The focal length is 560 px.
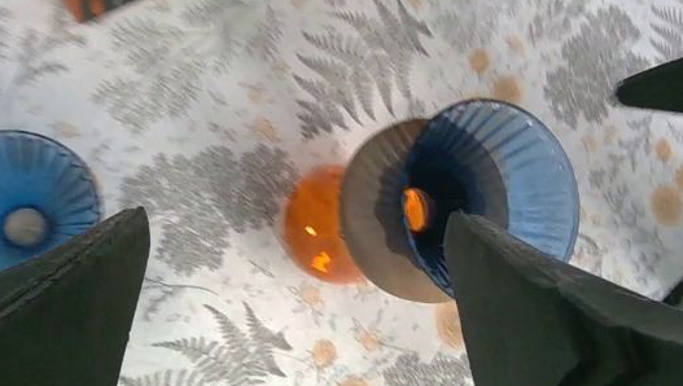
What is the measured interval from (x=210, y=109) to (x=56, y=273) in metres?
0.327

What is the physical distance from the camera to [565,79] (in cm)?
53.8

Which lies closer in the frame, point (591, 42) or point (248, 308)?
point (248, 308)

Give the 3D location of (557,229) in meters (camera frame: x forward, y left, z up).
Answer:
(0.275, -0.103, -0.017)

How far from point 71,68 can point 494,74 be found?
1.162ft

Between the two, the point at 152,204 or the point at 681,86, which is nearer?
the point at 681,86

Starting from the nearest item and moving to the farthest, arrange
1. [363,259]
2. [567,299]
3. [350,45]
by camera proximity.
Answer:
[567,299] → [363,259] → [350,45]

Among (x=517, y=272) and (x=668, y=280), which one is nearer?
(x=517, y=272)

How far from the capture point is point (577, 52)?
0.548m

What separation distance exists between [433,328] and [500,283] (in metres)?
0.358

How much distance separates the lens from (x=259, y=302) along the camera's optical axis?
0.408 m

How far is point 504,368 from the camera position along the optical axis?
11.3cm

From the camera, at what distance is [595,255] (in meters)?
0.525

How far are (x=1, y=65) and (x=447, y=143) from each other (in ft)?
0.988

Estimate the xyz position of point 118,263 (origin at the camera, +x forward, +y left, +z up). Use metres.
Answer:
(0.124, 0.050, -0.016)

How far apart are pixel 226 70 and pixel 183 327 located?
0.190 metres

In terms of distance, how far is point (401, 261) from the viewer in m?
0.286

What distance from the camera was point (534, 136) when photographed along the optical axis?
0.271 meters

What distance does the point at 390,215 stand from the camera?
27.9cm

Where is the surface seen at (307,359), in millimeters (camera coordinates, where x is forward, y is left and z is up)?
(417, 26, -122)

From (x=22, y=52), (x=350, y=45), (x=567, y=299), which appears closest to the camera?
(x=567, y=299)

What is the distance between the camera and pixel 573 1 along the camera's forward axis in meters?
0.554

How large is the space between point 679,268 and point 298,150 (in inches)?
15.59
